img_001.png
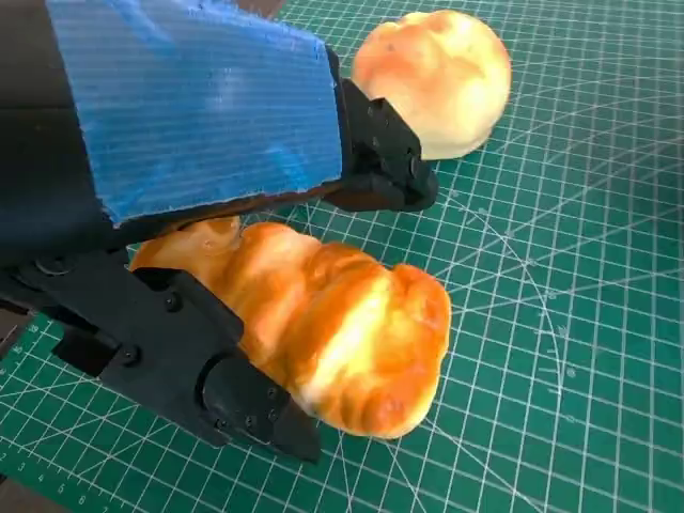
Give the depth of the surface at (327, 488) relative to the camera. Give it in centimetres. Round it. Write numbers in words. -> Fourteen centimetres.
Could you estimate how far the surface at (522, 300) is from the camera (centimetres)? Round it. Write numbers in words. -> Seventeen centimetres.
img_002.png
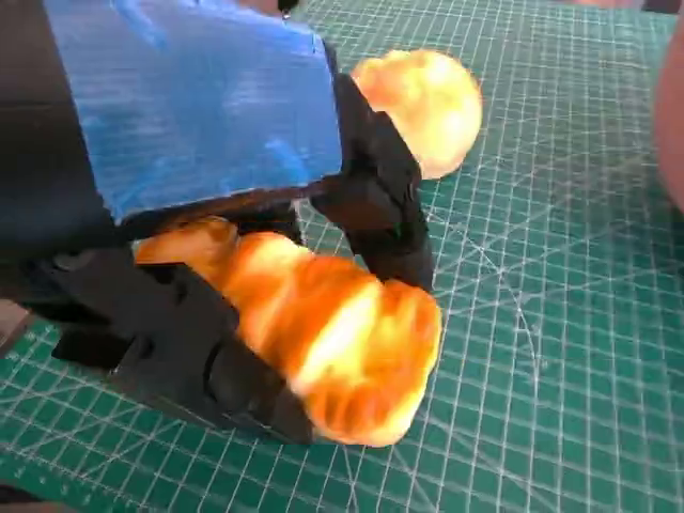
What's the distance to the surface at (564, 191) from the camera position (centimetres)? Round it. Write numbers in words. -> Twenty-two centimetres.
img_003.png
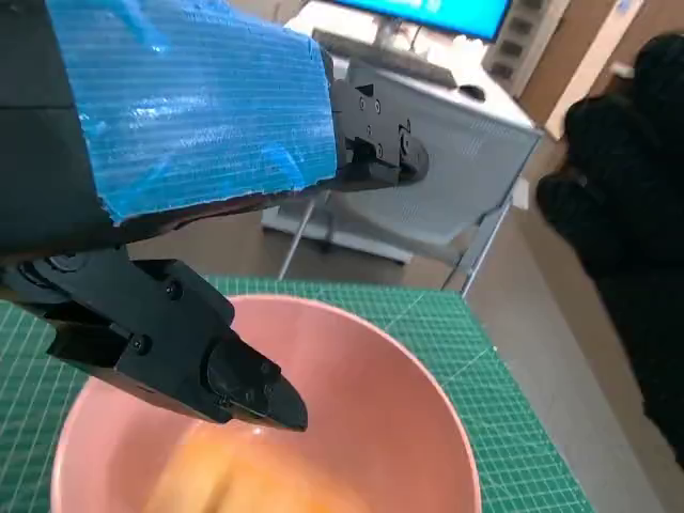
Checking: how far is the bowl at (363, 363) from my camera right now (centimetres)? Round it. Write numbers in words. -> Twenty-nine centimetres.
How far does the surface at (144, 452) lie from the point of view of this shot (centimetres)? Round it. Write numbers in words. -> Twenty-three centimetres.
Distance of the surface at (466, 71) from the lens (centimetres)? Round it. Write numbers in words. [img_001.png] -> Eighteen centimetres.
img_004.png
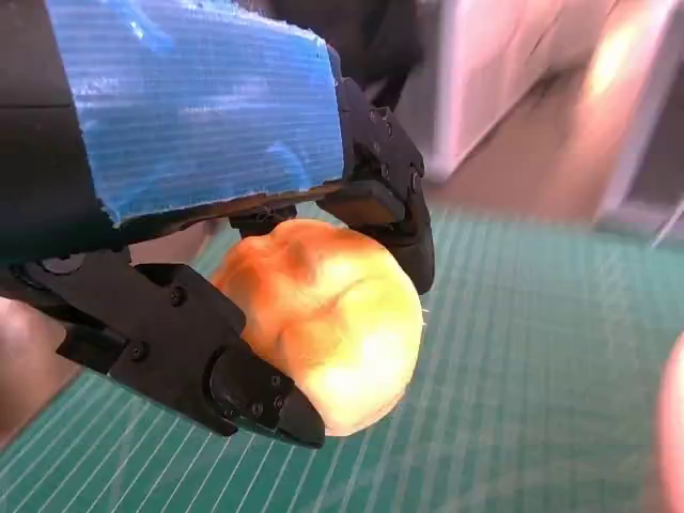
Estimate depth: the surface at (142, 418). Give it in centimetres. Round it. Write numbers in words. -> Twenty centimetres.
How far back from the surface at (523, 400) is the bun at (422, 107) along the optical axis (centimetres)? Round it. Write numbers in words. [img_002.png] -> Four centimetres.
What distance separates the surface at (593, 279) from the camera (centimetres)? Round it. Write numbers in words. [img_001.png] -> Seventeen centimetres.
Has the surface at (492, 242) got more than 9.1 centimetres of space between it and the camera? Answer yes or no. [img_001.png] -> Yes.
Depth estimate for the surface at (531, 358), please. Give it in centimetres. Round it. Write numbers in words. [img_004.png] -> Twenty-one centimetres.
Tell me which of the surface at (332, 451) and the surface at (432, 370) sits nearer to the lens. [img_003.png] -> The surface at (332, 451).
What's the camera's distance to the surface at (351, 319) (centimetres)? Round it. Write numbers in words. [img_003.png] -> Twenty-nine centimetres.
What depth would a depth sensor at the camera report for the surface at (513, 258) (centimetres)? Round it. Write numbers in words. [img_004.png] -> Twenty-seven centimetres.
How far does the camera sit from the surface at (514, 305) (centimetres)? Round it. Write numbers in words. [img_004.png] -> Twenty-four centimetres.
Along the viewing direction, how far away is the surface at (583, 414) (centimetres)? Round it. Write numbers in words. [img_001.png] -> Fourteen centimetres.
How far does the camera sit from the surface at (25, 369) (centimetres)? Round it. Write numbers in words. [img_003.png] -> Thirty centimetres.
